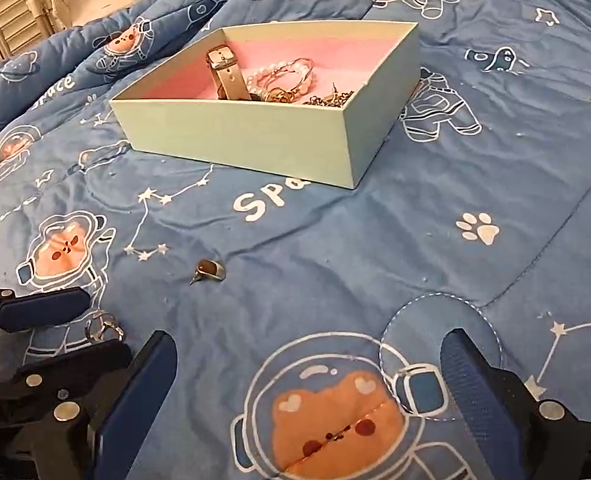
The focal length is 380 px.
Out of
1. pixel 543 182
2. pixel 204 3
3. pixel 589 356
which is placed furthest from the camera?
pixel 204 3

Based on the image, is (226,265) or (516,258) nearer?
(516,258)

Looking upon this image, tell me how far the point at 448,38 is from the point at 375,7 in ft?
0.277

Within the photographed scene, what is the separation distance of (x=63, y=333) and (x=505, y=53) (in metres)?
0.403

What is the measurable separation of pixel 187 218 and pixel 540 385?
195 millimetres

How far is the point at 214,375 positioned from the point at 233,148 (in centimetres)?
13.6

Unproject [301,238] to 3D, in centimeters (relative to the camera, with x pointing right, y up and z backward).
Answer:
(0.3, 0.1, -18.4)

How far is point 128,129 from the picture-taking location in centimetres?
27.0

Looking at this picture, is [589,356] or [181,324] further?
[181,324]

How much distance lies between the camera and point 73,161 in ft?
0.977

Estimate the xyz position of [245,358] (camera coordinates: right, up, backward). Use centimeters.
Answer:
(-2.1, -4.9, -14.9)

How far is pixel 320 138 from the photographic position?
0.603 ft

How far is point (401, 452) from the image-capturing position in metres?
0.113

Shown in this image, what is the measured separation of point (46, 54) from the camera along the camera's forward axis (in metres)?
0.367

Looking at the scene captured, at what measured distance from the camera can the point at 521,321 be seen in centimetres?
13.4

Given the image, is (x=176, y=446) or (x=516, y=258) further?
(x=516, y=258)

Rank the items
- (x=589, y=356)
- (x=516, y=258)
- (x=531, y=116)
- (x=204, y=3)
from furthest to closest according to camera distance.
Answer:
(x=204, y=3), (x=531, y=116), (x=516, y=258), (x=589, y=356)

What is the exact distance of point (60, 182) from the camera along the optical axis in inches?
10.91

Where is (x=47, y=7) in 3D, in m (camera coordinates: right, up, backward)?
(-0.936, 0.856, -0.967)

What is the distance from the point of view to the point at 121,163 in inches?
10.83

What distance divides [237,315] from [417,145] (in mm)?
144

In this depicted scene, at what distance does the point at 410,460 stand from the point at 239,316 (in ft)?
0.306

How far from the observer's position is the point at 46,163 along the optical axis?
0.307m
